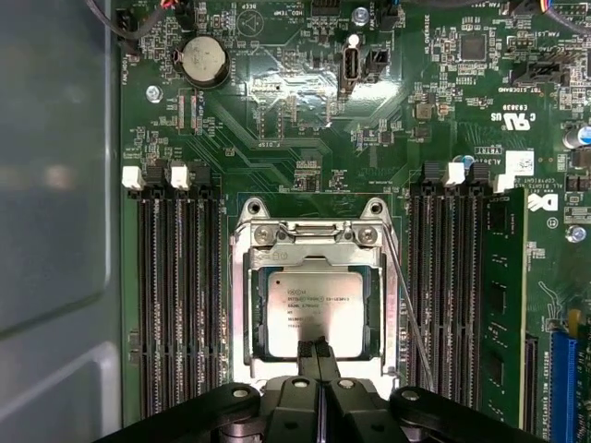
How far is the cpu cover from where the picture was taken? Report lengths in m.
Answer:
0.162
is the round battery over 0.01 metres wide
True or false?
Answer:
true
